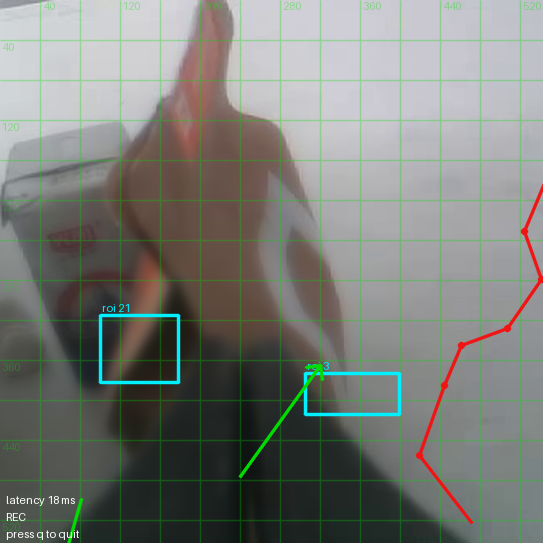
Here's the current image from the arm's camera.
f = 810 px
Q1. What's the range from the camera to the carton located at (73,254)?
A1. ~30.4 centimetres.

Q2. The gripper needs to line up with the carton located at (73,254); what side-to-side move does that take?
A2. Left 5.7 centimetres.

